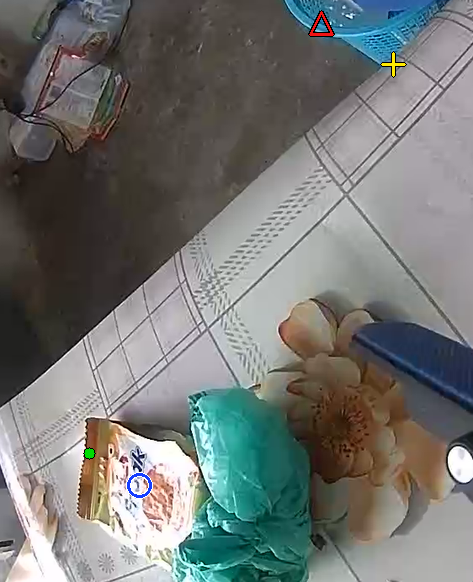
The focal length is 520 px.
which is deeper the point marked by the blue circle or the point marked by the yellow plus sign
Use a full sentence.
Ranking the point marked by the blue circle and the point marked by the yellow plus sign by depth, the farther comes out as the point marked by the blue circle.
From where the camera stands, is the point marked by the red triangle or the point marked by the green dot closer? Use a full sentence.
Of the point marked by the red triangle and the point marked by the green dot, nearest the camera position is the point marked by the green dot.
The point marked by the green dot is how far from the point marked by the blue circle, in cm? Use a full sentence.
A string stretched from the point marked by the blue circle to the point marked by the green dot would measure 4.2 cm.
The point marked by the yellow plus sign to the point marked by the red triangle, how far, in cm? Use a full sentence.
As the crow flies, the point marked by the yellow plus sign to the point marked by the red triangle is 38.1 cm.
